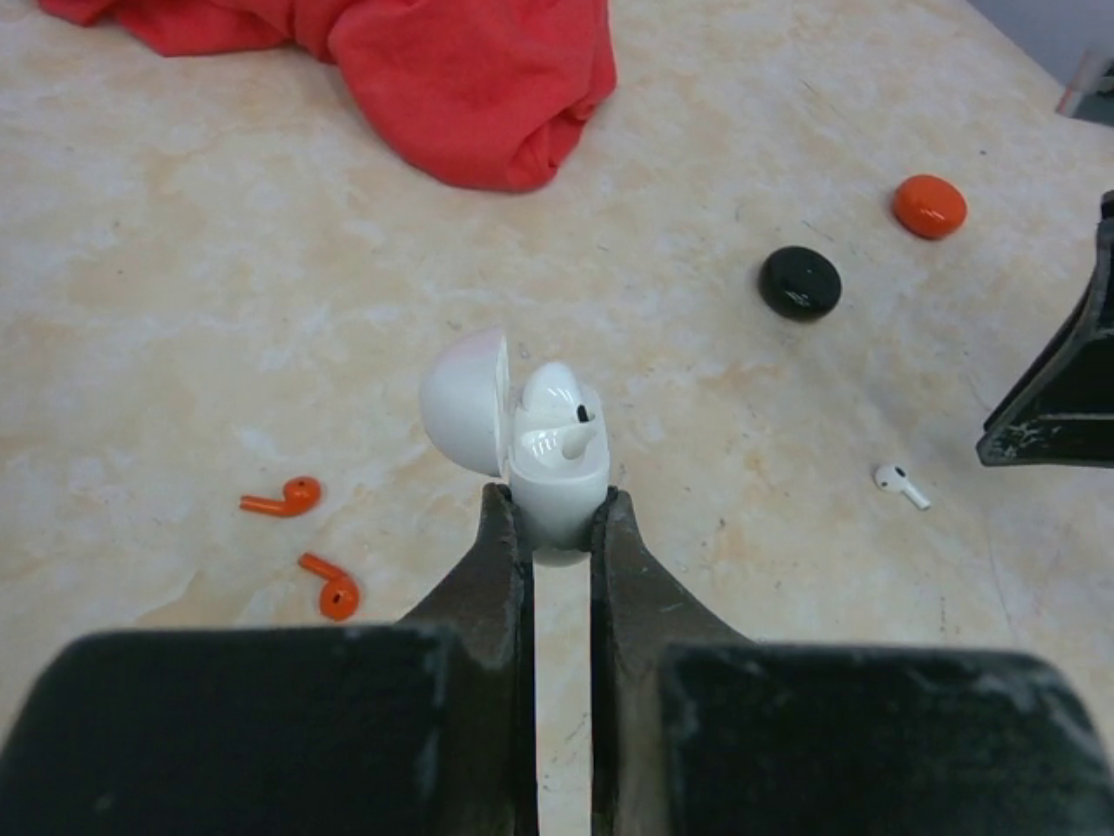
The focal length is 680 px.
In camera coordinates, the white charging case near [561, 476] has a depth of 12.9 centimetres.
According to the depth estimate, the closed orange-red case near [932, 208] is 45.2 centimetres from the camera.
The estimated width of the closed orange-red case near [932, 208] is 4.8 centimetres.
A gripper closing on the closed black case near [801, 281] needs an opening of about 4.8 centimetres.
